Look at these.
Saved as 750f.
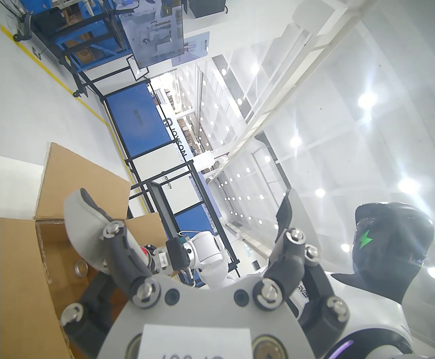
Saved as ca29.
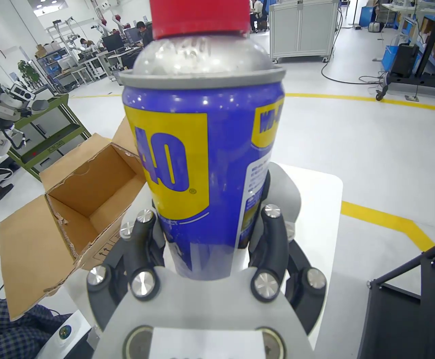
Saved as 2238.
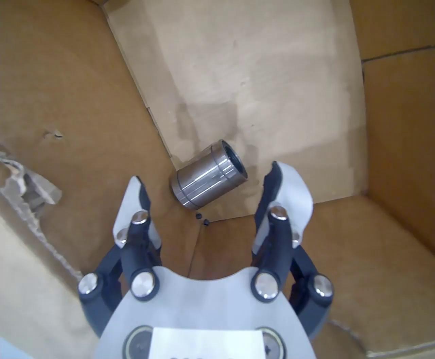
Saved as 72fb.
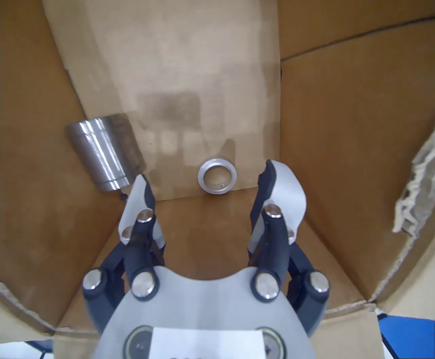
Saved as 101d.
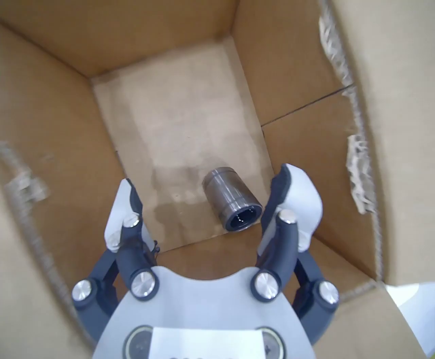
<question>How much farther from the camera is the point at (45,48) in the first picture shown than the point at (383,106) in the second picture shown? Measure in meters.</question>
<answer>0.27 meters</answer>
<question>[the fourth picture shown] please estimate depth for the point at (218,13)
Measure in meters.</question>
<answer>0.14 meters</answer>
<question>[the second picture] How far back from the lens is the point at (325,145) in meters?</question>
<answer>1.34 meters</answer>
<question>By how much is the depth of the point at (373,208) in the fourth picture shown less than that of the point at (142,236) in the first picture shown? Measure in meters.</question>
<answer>0.44 meters</answer>
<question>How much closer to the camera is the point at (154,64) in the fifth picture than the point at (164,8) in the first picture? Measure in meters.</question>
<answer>1.55 meters</answer>
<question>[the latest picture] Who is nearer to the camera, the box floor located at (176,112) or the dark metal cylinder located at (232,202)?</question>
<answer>the dark metal cylinder</answer>
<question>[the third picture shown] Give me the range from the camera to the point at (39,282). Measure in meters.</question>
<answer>0.07 meters</answer>
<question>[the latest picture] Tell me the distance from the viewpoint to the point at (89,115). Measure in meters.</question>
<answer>0.20 meters</answer>
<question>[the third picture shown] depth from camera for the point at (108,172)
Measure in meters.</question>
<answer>0.11 meters</answer>
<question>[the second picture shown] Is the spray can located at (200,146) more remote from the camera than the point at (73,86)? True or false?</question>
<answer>false</answer>
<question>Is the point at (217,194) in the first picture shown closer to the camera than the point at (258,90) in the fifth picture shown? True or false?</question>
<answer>false</answer>
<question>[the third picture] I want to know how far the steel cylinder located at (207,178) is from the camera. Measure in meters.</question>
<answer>0.16 meters</answer>
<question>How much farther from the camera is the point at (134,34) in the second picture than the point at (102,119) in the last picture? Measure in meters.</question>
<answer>4.01 meters</answer>
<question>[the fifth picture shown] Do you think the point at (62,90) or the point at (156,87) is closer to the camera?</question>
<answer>the point at (62,90)</answer>
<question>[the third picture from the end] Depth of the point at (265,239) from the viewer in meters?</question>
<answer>0.08 meters</answer>
